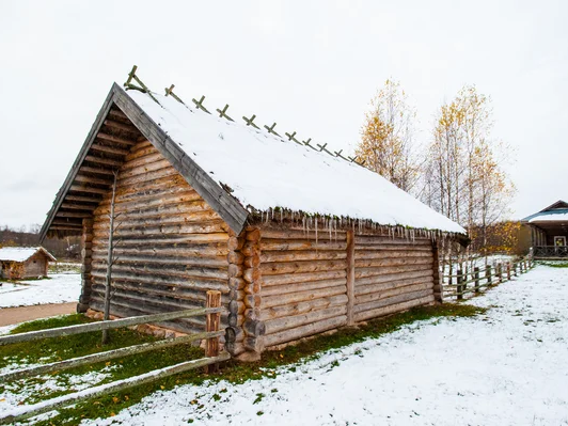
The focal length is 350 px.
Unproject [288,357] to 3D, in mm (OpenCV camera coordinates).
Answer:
(89, 2870, 6976)

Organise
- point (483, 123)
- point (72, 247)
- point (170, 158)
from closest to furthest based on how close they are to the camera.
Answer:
point (170, 158) < point (483, 123) < point (72, 247)

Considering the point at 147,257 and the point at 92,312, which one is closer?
the point at 147,257

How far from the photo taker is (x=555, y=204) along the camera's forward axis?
35.0 metres

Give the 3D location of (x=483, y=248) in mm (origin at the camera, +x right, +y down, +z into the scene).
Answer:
(12026, 2134, 21614)

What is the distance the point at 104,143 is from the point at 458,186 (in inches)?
797

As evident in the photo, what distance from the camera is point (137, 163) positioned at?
30.5ft

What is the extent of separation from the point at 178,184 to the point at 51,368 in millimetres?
4806

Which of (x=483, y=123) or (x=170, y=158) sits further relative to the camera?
(x=483, y=123)

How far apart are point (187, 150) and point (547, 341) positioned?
361 inches

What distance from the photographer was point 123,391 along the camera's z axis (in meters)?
5.50

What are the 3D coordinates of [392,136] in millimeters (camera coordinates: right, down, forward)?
(6888, -4902, 22579)

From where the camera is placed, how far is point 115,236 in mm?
9986

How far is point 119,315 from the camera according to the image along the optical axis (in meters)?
9.75

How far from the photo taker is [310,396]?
5.26 meters

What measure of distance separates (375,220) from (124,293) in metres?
7.09

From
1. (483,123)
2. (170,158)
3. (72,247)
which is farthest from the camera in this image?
(72,247)

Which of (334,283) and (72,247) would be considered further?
(72,247)

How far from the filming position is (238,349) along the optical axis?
6599mm

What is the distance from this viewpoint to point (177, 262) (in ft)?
26.5

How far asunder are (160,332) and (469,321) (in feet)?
28.9

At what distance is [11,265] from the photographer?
32406 mm

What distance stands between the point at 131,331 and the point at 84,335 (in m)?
1.37
